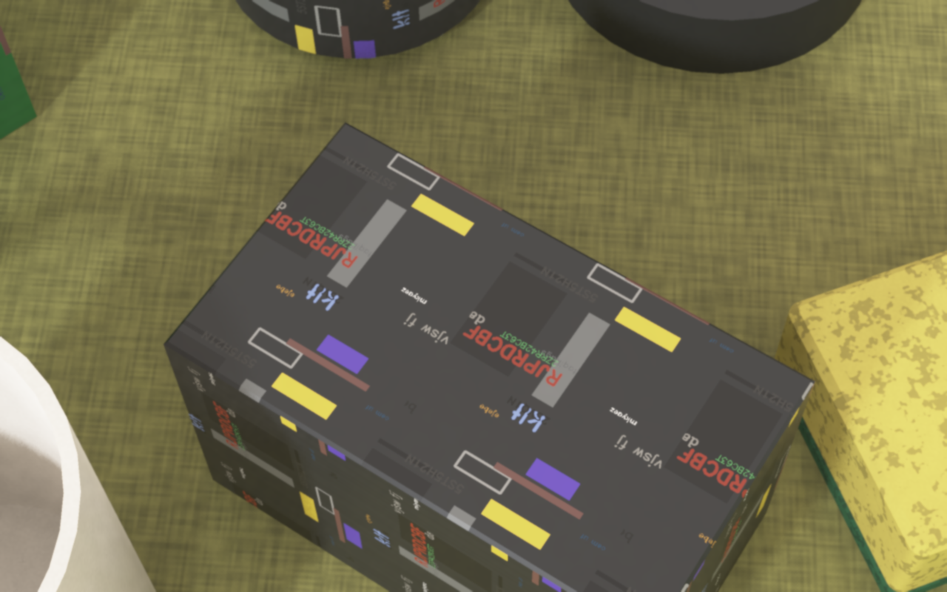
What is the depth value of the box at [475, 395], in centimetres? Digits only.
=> 35.6
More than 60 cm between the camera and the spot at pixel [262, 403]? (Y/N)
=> N
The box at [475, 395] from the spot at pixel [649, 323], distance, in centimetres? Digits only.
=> 3.9
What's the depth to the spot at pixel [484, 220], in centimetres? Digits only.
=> 37.5
